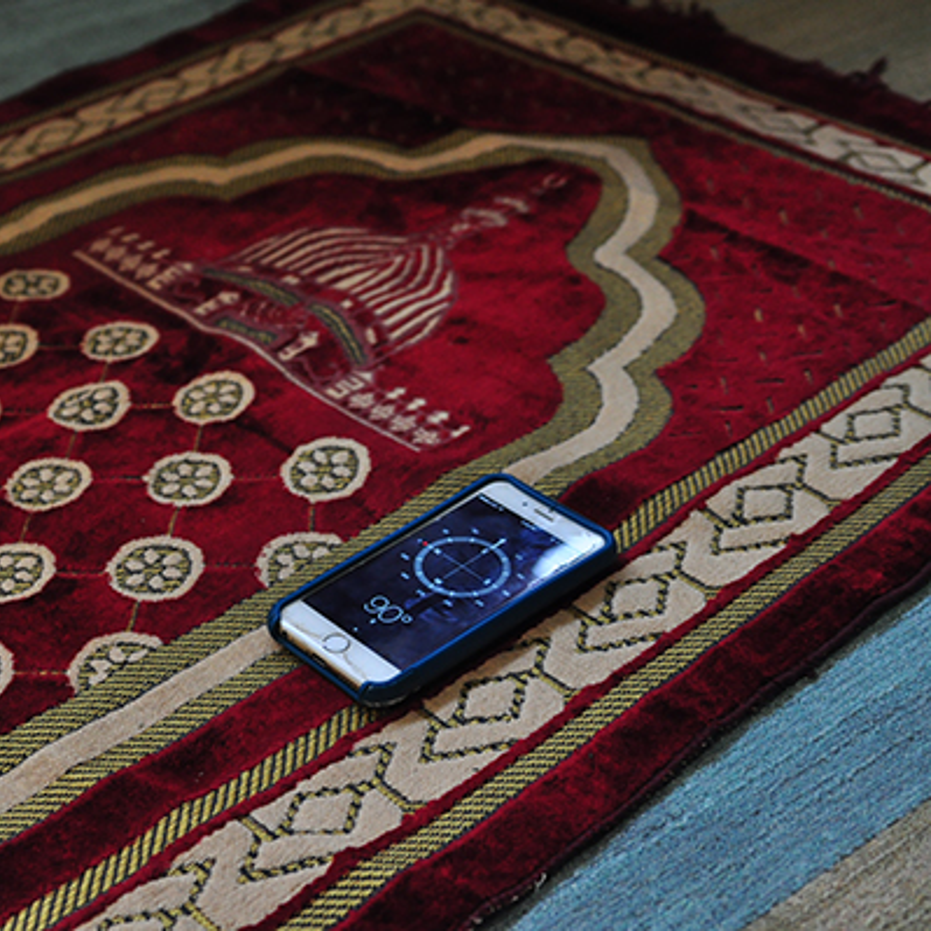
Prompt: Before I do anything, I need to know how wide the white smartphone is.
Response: 62 millimeters

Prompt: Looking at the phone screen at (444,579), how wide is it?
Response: 49 millimeters

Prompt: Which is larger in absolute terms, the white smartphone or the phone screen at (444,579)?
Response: the white smartphone

